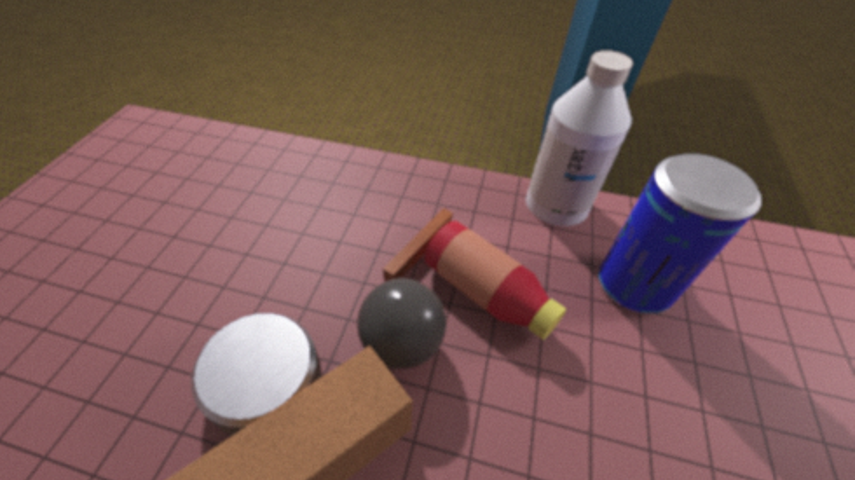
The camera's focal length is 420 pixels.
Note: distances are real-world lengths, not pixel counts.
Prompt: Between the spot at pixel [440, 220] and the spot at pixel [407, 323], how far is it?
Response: About 15 centimetres.

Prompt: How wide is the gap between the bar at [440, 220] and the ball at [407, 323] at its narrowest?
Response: About 3 centimetres.

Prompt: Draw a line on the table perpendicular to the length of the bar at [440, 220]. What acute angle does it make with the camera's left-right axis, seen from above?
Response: About 32°.

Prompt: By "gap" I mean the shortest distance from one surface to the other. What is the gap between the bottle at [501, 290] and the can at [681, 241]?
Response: About 6 centimetres.

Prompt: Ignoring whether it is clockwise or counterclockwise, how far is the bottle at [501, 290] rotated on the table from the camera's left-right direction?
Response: About 43°.

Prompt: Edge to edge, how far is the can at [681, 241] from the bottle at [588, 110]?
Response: About 5 centimetres.

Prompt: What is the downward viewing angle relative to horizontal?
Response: About 48°.

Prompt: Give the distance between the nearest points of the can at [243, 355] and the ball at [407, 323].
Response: About 3 centimetres.

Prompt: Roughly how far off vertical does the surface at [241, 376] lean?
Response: About 90°.

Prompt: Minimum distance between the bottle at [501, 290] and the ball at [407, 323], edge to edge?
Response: About 3 centimetres.

